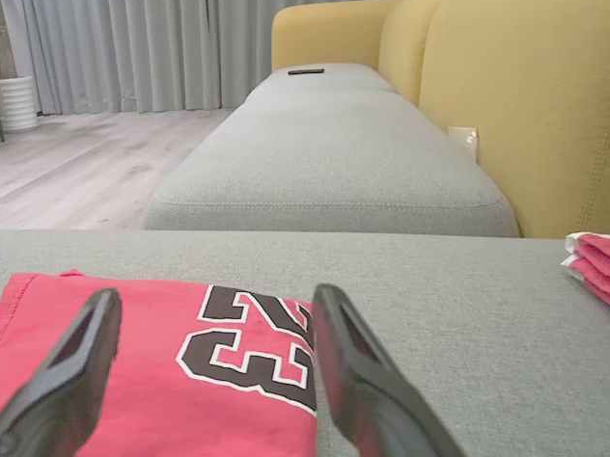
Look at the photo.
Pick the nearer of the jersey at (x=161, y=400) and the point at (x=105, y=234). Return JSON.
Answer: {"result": "jersey at (x=161, y=400)"}
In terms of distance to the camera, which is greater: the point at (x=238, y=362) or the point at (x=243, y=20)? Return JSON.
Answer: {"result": "point at (x=243, y=20)"}
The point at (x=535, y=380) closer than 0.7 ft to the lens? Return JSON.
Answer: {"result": false}
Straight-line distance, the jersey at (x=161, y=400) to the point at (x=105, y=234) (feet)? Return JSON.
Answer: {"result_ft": 1.1}
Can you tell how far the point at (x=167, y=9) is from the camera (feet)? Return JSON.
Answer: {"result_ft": 11.8}
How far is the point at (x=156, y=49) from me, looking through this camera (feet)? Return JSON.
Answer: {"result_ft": 12.2}
